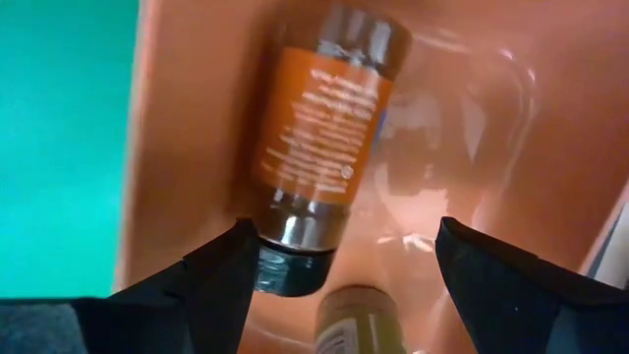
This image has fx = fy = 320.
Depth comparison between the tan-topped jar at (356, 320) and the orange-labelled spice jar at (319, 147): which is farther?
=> The tan-topped jar
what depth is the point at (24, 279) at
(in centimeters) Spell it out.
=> Eighteen centimetres
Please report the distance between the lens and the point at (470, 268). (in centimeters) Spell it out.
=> Eight centimetres
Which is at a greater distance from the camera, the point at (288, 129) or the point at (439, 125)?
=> The point at (439, 125)
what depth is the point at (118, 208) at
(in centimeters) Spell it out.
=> Seventeen centimetres
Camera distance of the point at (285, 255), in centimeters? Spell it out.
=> Eleven centimetres
